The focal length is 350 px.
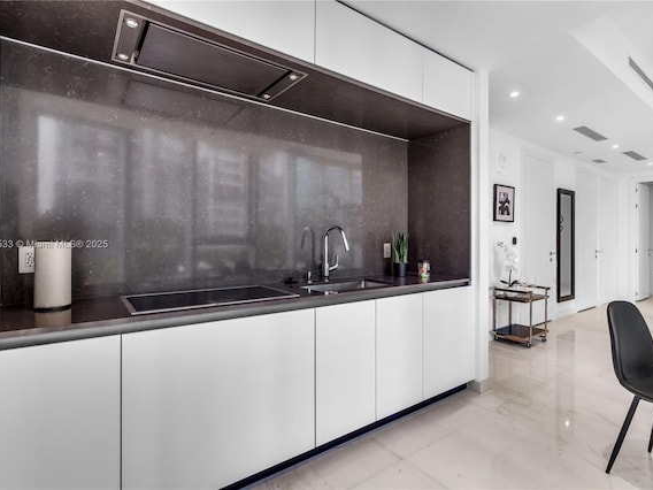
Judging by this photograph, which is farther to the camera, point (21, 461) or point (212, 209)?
point (212, 209)

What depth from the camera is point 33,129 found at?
1.61 metres

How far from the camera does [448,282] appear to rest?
2.46 metres

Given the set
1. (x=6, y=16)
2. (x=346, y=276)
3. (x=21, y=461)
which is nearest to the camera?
(x=21, y=461)

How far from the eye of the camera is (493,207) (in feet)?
13.3

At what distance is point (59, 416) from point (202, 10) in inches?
63.4

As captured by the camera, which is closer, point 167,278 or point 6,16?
point 6,16

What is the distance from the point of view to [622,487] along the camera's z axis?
5.36ft

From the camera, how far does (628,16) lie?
265 cm

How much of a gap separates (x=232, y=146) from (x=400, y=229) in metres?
1.60

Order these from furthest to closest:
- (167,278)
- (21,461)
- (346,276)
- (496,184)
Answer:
(496,184) → (346,276) → (167,278) → (21,461)

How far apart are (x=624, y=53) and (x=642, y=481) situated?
3140 millimetres

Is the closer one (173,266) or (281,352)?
(281,352)

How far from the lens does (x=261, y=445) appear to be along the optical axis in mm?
1609

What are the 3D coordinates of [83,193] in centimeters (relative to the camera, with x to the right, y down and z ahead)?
(-118, -25, 172)

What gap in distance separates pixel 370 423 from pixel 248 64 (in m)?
2.06

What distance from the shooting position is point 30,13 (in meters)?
1.40

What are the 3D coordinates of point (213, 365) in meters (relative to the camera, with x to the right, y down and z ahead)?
(-0.47, 0.50, 1.46)

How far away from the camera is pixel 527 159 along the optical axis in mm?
4634

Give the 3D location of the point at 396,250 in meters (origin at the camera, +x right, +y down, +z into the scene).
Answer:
(0.57, 0.04, 2.88)

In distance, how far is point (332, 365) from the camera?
6.05 feet

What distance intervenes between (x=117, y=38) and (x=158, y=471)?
180cm

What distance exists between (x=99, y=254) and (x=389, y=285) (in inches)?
63.4
